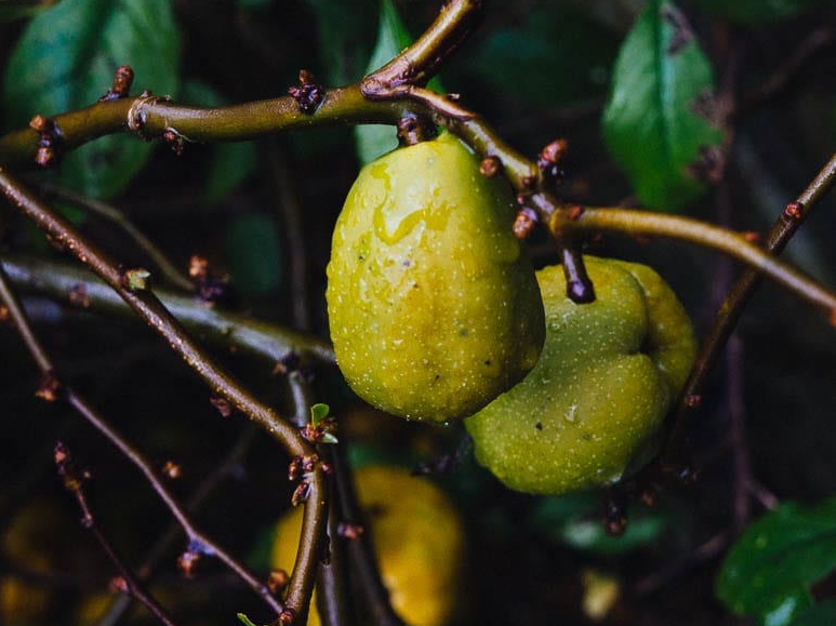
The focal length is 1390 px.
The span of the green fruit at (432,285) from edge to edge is 2in.
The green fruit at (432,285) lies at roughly 10in from the camera.
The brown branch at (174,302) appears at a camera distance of 13in.
